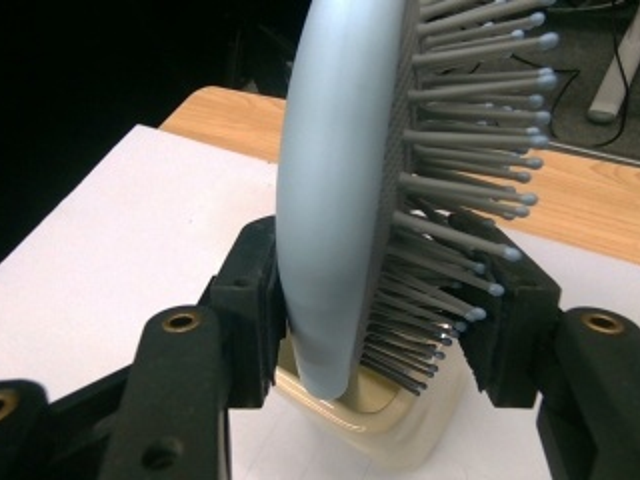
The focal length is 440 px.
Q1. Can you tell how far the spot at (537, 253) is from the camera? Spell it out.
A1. Two hundred eighty-one millimetres.

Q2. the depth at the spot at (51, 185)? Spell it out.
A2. One thousand twenty-six millimetres.

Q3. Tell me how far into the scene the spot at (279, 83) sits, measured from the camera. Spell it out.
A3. One thousand four hundred forty-five millimetres.

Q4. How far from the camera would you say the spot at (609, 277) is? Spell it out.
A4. Two hundred fifty-nine millimetres.

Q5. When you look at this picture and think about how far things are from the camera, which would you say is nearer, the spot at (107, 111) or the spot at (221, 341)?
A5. The spot at (221, 341).

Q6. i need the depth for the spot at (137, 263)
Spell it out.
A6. Three hundred seventy-five millimetres.

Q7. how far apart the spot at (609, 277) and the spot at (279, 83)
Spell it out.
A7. One thousand three hundred forty-two millimetres.

